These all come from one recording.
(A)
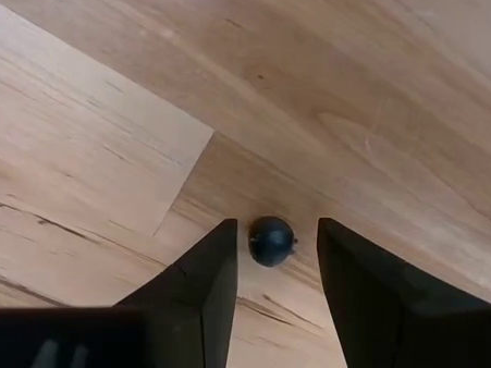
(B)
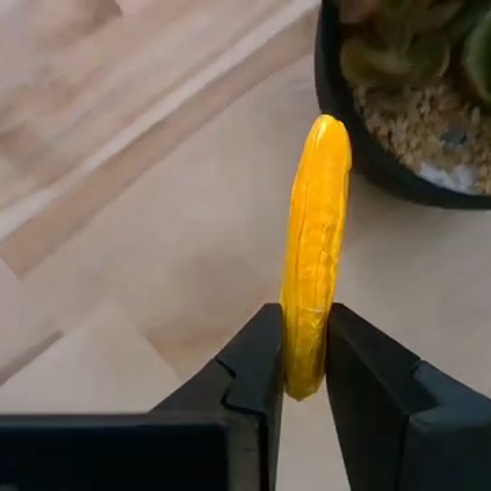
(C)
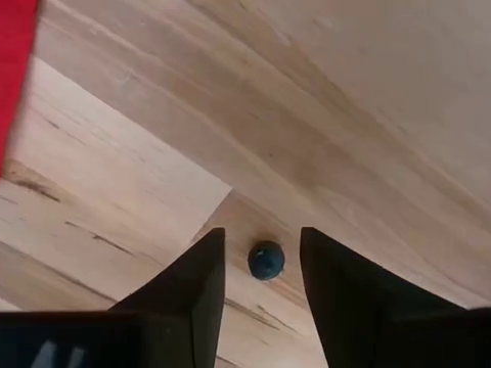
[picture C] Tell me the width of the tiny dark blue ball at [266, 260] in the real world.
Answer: 0.6 in
